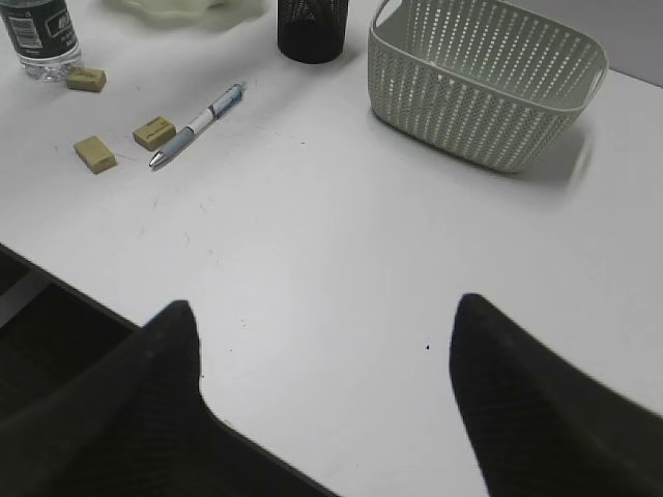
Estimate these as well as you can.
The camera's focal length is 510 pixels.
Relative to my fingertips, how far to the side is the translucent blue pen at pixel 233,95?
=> Probably 0.087 m left.
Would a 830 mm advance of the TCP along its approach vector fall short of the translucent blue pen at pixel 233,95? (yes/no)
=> No.
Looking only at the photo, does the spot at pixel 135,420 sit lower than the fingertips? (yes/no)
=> Yes.
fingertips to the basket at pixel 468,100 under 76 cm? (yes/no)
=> Yes.
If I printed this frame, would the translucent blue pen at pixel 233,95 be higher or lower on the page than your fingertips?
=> In the frame, the translucent blue pen at pixel 233,95 appears higher than the fingertips.
